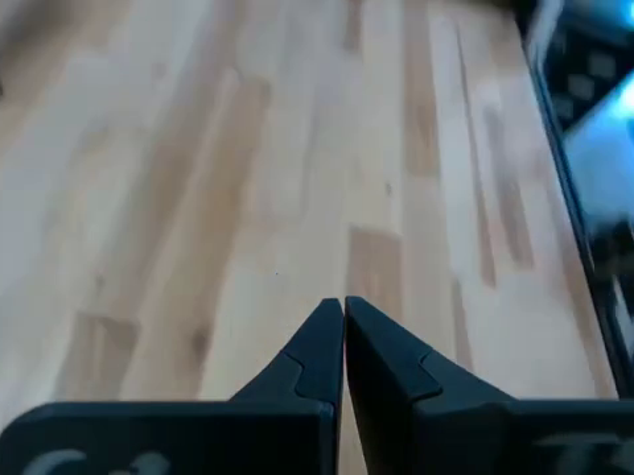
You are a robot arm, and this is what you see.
Distance of pixel x=551, y=346 from the lens? Tell me briefly. Answer: The distance between the lens and pixel x=551, y=346 is 35.1 cm.
So how far away from us is pixel x=17, y=219 in this picture? Answer in a sentence. Answer: The distance between the camera and pixel x=17, y=219 comes out to 27.6 cm.
Range to pixel x=427, y=306? Answer in a sentence. Answer: As far as I can tell, pixel x=427, y=306 is 33.6 cm from the camera.
